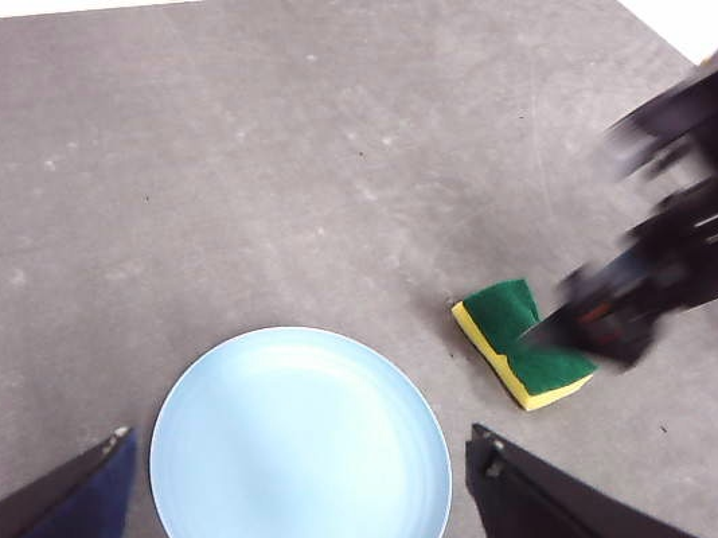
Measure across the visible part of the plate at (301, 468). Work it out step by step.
Actual span ≈ 20.4 cm
Opposite edges: (149, 474), (451, 474)
Span in pixels = 451 − 149 = 302 px
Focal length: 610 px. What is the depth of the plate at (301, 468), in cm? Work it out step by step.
Depth = focal length × actual span / span in pixels = 610 × 20.4 / 302 = 41.2 cm
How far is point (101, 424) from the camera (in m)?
0.42
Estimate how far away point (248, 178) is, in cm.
58.4
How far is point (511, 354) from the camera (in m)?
0.49
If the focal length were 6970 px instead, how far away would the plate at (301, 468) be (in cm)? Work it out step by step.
Depth = focal length × actual span / span in pixels = 6970 × 20.4 / 302 = 470.8 cm
